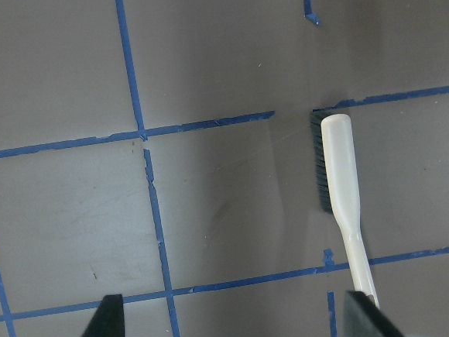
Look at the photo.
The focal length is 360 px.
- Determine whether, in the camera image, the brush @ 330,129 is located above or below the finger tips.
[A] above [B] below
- [A] above
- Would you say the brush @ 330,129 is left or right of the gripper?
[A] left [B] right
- [B] right
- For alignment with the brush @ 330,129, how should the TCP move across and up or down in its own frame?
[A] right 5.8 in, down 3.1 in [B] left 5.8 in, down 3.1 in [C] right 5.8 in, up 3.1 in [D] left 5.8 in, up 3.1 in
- [C] right 5.8 in, up 3.1 in
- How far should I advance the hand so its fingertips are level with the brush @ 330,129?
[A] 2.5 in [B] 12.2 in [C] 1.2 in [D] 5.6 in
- [B] 12.2 in
